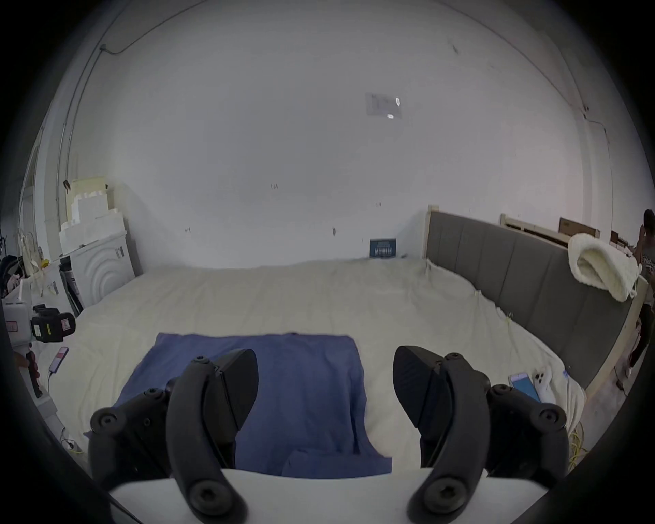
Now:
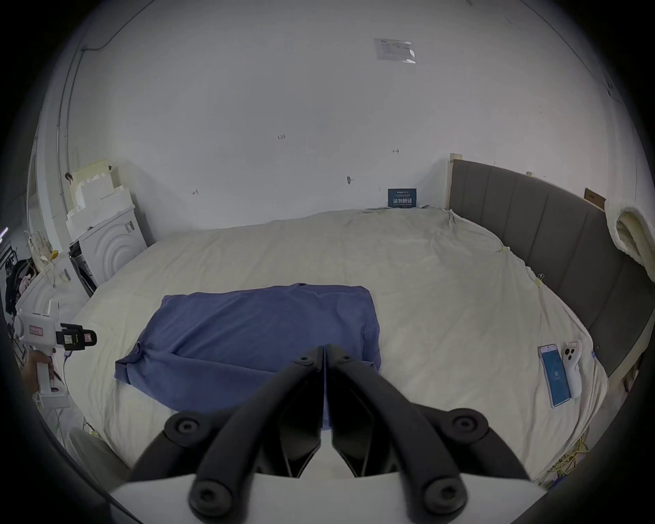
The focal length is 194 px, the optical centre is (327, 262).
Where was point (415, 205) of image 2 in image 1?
[394, 254]
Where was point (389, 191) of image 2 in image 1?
[371, 241]
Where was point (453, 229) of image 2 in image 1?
[429, 277]
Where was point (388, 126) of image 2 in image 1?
[372, 181]
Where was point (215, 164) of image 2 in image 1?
[210, 205]
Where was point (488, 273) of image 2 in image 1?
[460, 317]
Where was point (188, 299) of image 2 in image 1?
[184, 339]
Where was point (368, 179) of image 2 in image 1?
[352, 231]
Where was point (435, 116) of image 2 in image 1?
[416, 170]
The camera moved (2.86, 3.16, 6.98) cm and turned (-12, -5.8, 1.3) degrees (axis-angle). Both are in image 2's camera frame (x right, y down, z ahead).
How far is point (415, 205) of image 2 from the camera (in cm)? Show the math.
Match in image 1: (394, 254)
Lens distortion: too large to triangulate
Depth ≈ 106.7 cm
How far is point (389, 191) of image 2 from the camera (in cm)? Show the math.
Match in image 1: (371, 241)
Lens distortion: small
With the camera's turn undone = (371, 241) rotated by (12, 5.8, -1.3) degrees = (394, 196)
Parallax in x = 394 - 389 = 5 px, too small to triangulate
Depth ≈ 103.5 cm
